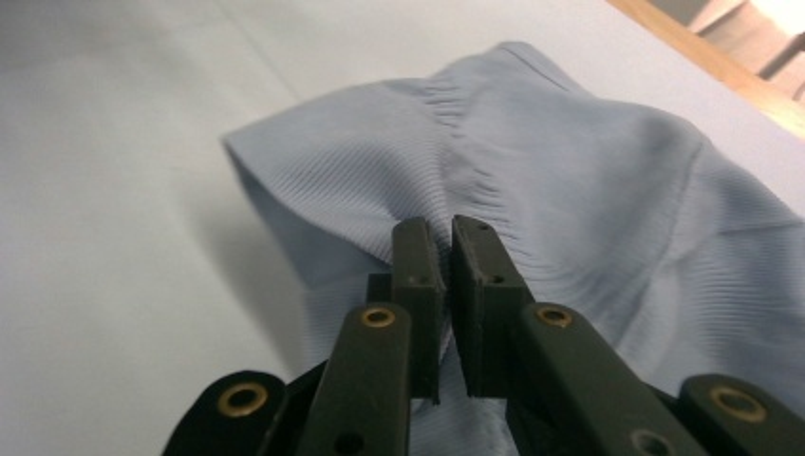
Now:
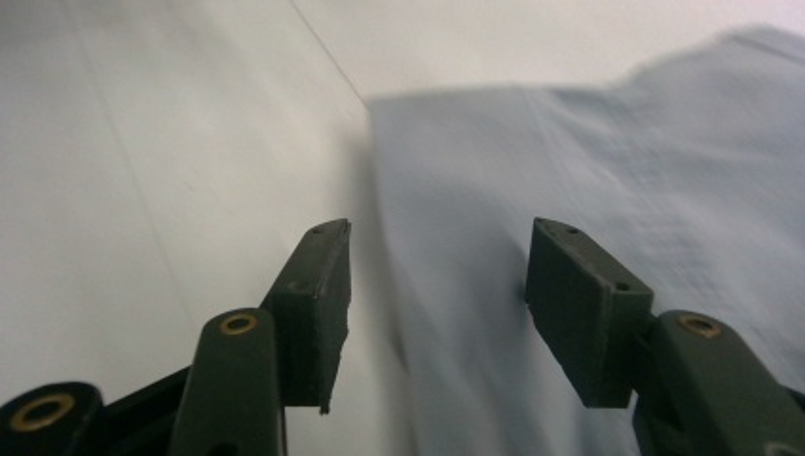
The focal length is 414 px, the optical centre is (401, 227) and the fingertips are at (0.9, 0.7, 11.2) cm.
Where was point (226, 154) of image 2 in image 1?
[202, 147]
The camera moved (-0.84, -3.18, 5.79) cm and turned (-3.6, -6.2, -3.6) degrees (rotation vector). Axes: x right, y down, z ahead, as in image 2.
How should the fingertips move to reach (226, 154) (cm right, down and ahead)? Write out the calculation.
Same point in image 1: (202, 147)
Lens distortion: small
With the camera's turn undone = (202, 147) rotated by (3.6, 6.2, 3.6) degrees = (258, 113)
Parallax in y = 113 - 154 = -41 px
Pixels from centre = 113 - 227 = -114 px
Depth = (focal length * move down - pixels from centre * move ahead) / parallax = (414 * (-3.18) - (-114) * 5.79) / (-41) = (-1316.52 - (-660.06)) / (-41) = -656.46 / (-41) = 16.0 cm
Right of the camera = (x - centre x) * depth / focal length = (226 - 401) * 16.0 / 414 = -6.8 cm
Down from the camera = (y - centre y) * depth / focal length = (154 - 227) * 16.0 / 414 = -2.8 cm
Offset = (right, down, depth) - fingertips = (-6.8, -2.8, 16.0) - (0.9, 0.7, 11.2) = (-7.7, -3.5, 4.8) cm
Between the fingers? no
